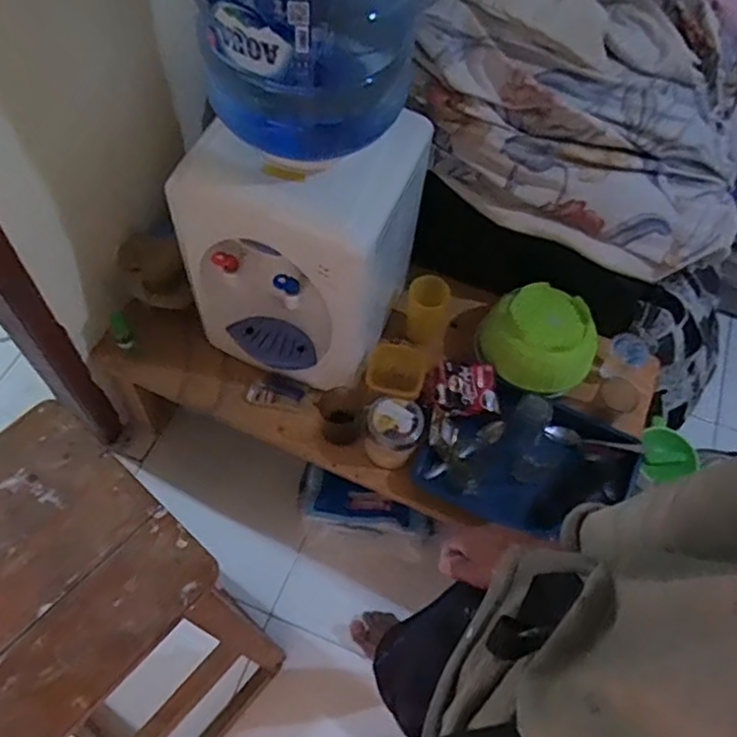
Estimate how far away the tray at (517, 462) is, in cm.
112.3
